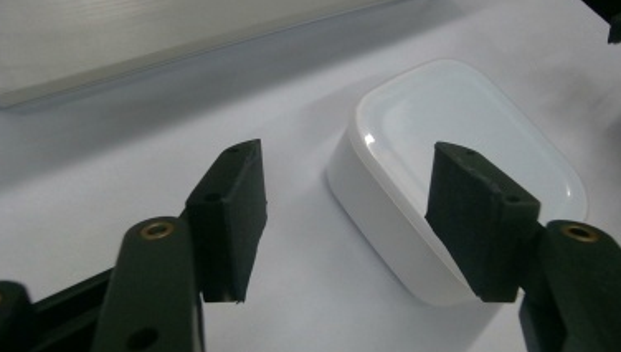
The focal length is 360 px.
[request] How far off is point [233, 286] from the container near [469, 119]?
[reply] 16.7cm
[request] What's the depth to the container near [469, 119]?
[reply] 19.7cm
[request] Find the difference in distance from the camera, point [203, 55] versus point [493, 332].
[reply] 3.9cm
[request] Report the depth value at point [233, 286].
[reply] 8.3cm
